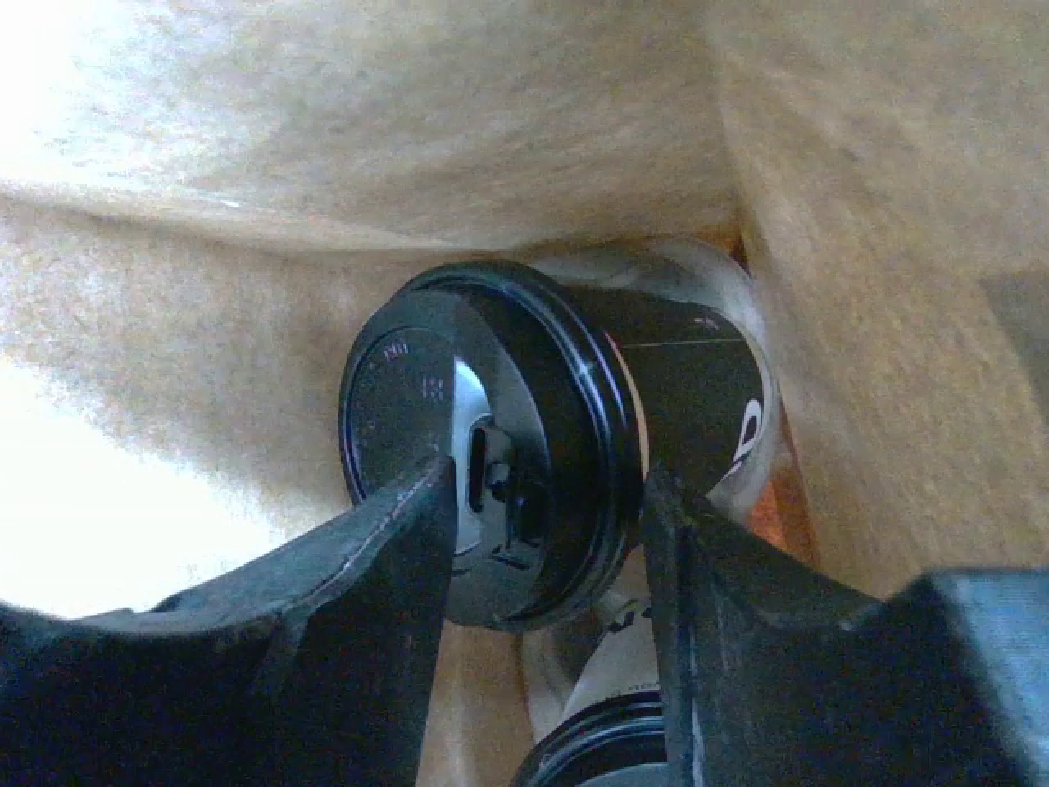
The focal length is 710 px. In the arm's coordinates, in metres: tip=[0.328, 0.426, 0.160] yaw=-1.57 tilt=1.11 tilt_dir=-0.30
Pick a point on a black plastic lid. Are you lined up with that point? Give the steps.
Black plastic lid: pixel (484, 381)
Spot straight below the gripper: (548, 474)
Offset right in the image ≈ -0.013 m
Offset up in the image ≈ 0.019 m
Image right, in the arm's axes = (cos(yaw), sin(yaw)) = (cos(-1.57), sin(-1.57)) = (0.001, -1.000)
Image up, in the arm's axes = (-sin(yaw), cos(yaw)) = (1.000, 0.001)
Move = offset right · image right + offset up · image up = -0.013 · (0.001, -1.000) + 0.019 · (1.000, 0.001) = (0.019, 0.013) m
New position = tip + move = (0.328, 0.426) + (0.019, 0.013) = (0.347, 0.439) m
Distance to move = √(0.019² + 0.013²) = 0.023 m
Lined up (within 0.02 m)? 0.023 ≥ 0.02, so no
